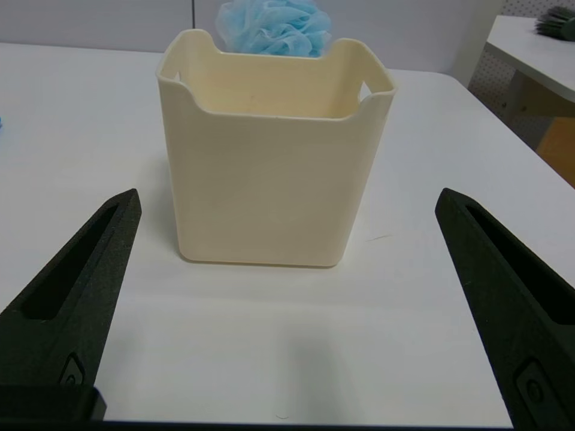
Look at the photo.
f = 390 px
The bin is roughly 10.8 cm across.
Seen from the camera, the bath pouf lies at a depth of 44.8 cm.
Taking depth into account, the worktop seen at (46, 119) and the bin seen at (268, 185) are 31.6 cm apart.
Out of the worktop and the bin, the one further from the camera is the worktop.
